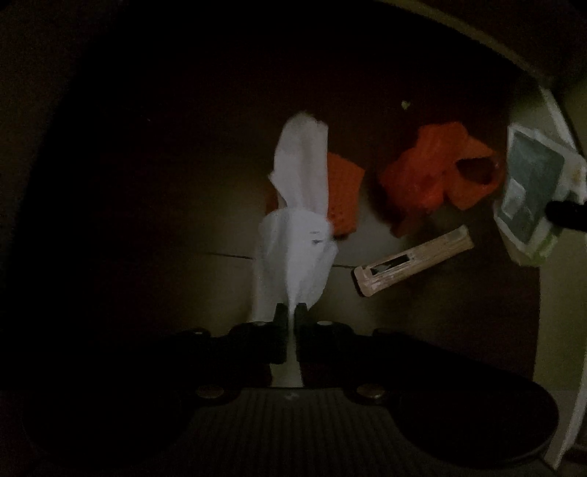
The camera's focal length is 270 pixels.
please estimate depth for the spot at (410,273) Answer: Its depth is about 266 mm.
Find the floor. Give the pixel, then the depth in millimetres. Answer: (422,312), 267 mm
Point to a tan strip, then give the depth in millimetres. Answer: (413,261), 266 mm
